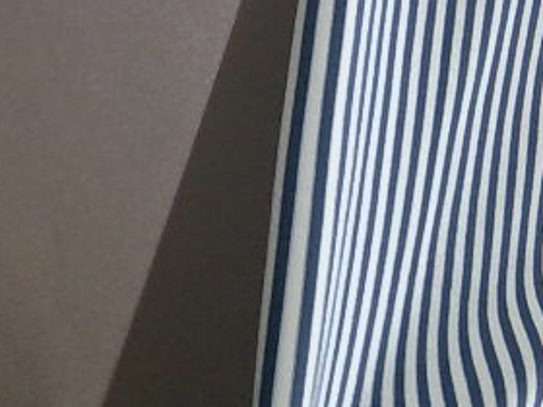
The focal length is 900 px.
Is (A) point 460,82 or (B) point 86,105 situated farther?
(A) point 460,82

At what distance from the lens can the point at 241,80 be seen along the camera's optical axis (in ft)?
0.674

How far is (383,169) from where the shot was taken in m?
0.239

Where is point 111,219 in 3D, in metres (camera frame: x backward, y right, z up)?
(-0.184, -0.033, -0.003)

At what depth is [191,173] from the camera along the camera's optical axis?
195mm

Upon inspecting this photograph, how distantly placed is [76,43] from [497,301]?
13.6 cm

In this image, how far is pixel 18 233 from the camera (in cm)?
17.3

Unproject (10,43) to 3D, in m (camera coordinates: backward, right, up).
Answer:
(-0.177, -0.052, 0.032)

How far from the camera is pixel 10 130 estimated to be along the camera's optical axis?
0.573 feet

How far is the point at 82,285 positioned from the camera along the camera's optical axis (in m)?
0.178

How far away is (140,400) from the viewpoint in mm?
182

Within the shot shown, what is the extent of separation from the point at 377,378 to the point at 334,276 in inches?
1.12

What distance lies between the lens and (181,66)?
0.648 ft

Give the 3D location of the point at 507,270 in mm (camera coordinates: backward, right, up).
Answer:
(-255, 64, -18)

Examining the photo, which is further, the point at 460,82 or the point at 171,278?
the point at 460,82

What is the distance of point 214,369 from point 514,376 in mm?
97

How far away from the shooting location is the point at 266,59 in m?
0.210

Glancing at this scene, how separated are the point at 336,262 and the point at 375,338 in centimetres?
2.2

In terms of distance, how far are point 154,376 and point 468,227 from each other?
0.349 ft

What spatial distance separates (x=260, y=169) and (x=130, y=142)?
0.105 feet
